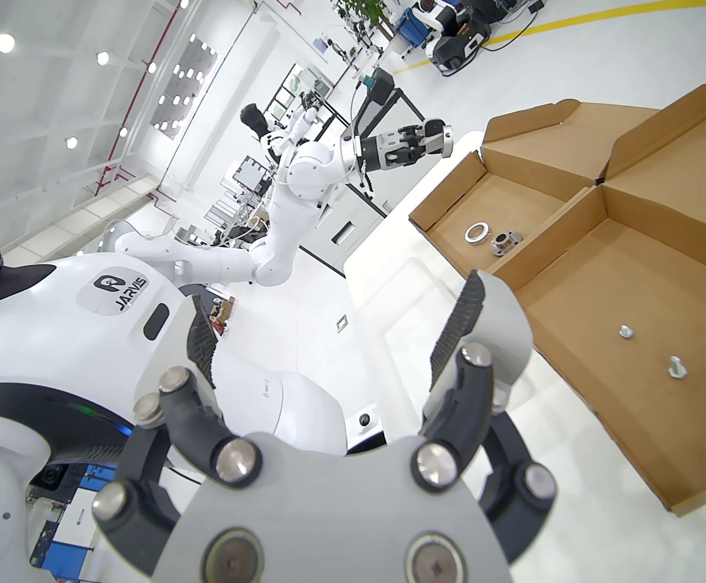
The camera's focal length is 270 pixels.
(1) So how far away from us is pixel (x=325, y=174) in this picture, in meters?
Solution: Approximately 0.470 meters.
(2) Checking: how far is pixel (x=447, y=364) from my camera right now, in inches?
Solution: It's roughly 3.0 inches from the lens.
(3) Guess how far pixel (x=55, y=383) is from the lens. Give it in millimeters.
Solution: Around 260 millimeters.
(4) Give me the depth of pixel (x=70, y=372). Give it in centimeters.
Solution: Roughly 27.2 centimeters.
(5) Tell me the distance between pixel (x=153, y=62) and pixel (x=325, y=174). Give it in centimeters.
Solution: ~582.4 centimeters
